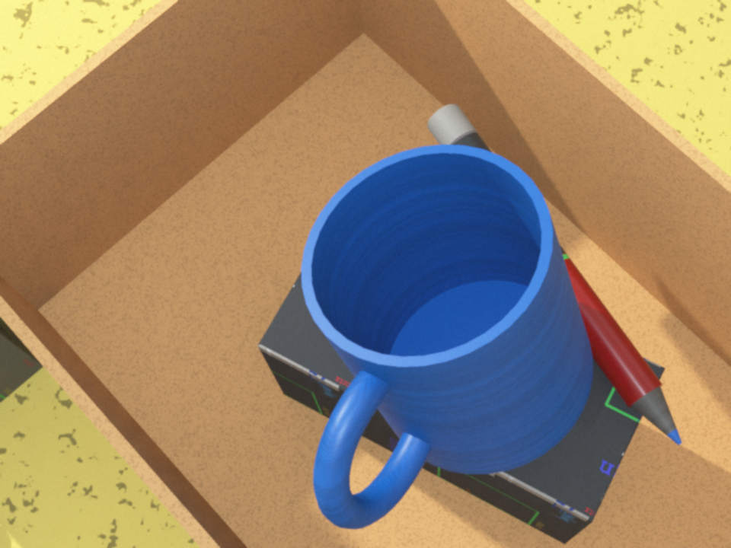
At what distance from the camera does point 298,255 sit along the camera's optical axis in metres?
0.486

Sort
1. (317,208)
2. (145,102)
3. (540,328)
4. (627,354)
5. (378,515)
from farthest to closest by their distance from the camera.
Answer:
(317,208), (145,102), (627,354), (378,515), (540,328)

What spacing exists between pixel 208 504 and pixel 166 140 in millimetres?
147

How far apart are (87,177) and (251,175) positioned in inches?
3.38

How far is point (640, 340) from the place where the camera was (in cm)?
46.6

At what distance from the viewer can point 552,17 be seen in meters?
0.520

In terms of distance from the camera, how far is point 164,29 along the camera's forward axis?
400 mm

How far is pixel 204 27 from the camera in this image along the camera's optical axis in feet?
1.372

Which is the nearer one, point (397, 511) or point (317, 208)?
point (397, 511)

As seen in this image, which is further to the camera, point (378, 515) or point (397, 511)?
point (397, 511)

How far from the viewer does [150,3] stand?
0.533m

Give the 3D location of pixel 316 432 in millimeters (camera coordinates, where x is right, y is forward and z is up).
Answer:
(-20, 461, -65)

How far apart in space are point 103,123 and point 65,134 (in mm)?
17

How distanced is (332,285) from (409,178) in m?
0.039

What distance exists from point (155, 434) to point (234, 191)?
112 mm

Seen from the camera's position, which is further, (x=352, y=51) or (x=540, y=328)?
(x=352, y=51)

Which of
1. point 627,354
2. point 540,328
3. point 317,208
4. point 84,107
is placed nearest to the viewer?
point 540,328

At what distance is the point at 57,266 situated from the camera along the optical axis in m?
0.469

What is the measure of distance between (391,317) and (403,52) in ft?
0.541

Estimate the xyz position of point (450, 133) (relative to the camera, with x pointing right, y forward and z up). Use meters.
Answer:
(0.030, 0.399, 0.050)

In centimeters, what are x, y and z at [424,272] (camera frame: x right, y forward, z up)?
(2.0, 37.5, 0.0)

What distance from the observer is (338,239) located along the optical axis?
334 millimetres

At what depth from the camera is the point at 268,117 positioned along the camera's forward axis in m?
0.508
